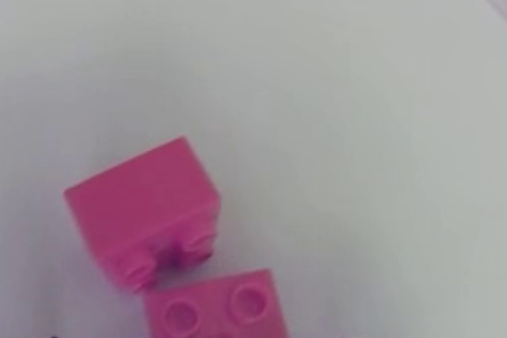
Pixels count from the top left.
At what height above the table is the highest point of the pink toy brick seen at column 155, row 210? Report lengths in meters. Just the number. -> 0.033
